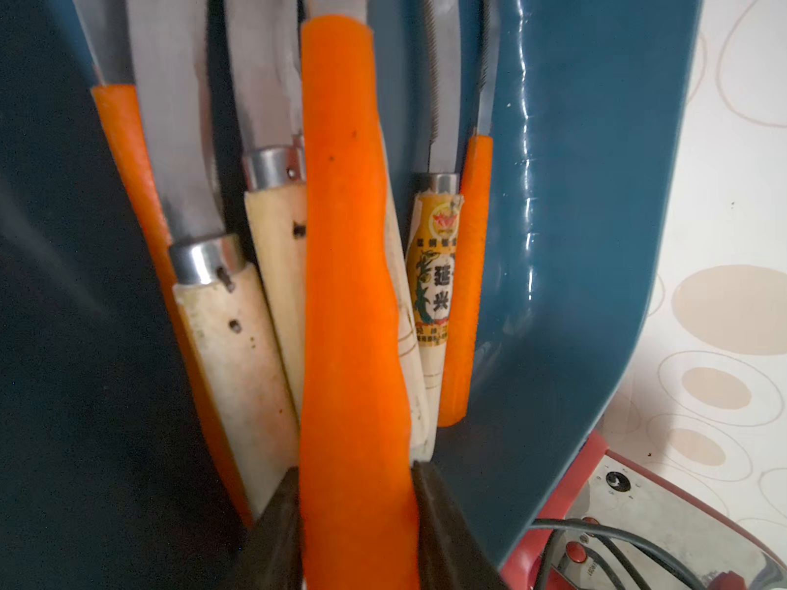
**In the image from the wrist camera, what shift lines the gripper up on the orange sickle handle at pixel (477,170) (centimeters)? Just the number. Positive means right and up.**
+5.6, +6.6

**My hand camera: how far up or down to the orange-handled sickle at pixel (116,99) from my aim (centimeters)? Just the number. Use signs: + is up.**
+9.1

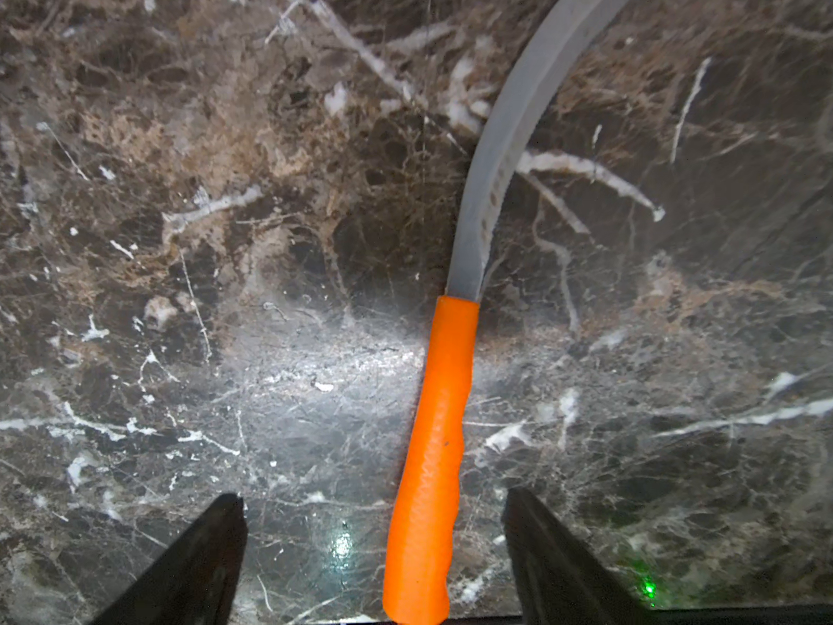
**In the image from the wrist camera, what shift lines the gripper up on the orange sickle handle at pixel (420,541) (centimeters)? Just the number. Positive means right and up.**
+1.8, -6.2

